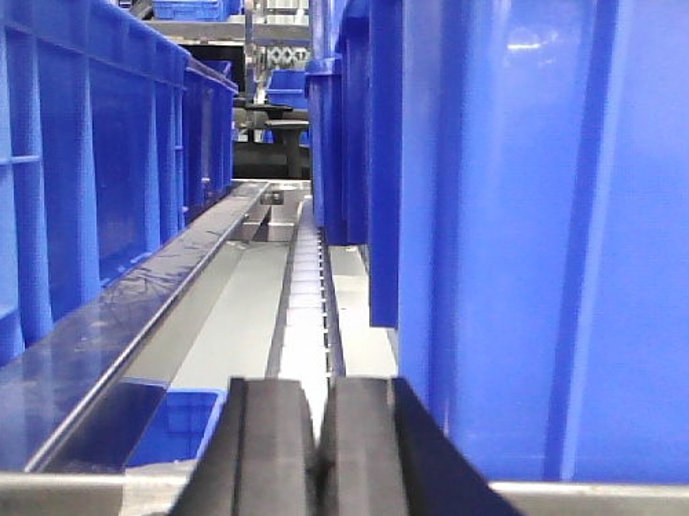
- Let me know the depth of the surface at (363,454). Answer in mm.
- About 91 mm.
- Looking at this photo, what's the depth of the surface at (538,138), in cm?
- I'd say 17 cm.
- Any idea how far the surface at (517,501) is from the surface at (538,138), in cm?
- That's roughly 9 cm.
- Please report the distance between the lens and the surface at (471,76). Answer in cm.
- Depth: 17 cm.
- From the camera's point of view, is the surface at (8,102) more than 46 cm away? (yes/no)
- No.
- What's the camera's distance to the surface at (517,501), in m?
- Close to 0.18 m.
